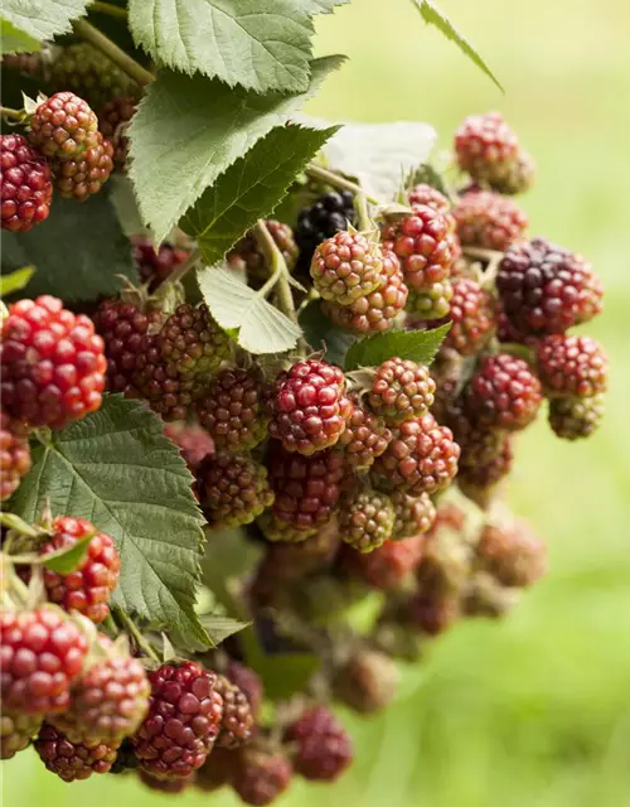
* **the dark ripe blackberry at x=547, y=288 vs the green leaf at x=127, y=508 farther:** The dark ripe blackberry.
* **the unripe blackberry at x=179, y=721 distance from lens:** 35 centimetres.
* **depth at the stem at x=276, y=270:** 37 centimetres.
* **the point at x=258, y=58 depth from viewpoint:** 36 centimetres.
* **the point at x=367, y=158 depth:** 40 centimetres.
* **camera range to the point at x=257, y=296:** 36 centimetres.
* **dist the unripe blackberry at x=179, y=721 to the stem at x=276, y=270:** 10 centimetres.
